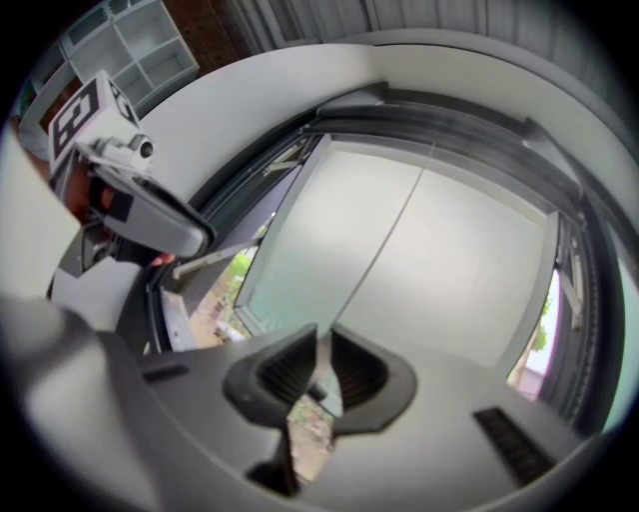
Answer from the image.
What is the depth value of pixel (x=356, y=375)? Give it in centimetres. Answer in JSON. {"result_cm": 7.3}
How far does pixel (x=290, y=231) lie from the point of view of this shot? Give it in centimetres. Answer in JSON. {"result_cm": 51.5}
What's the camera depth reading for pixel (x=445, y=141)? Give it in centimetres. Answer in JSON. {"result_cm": 26.4}
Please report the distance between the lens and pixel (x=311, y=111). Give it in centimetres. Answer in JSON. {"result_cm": 42.5}
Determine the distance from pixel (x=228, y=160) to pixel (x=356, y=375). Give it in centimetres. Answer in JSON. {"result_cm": 54.3}
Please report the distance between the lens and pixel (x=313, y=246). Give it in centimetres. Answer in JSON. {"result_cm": 46.1}
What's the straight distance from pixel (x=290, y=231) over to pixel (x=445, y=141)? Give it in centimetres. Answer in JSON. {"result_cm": 53.7}
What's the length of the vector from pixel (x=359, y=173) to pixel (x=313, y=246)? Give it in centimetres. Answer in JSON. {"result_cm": 27.6}
